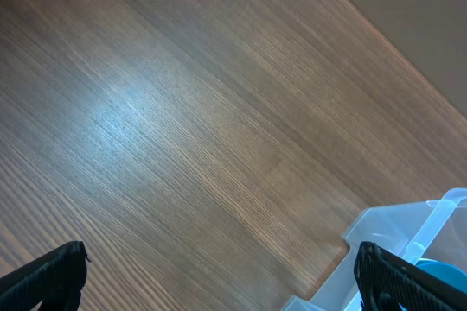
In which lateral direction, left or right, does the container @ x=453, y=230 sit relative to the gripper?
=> Right
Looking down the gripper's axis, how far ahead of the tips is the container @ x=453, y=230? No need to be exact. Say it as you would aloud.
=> Eighteen centimetres
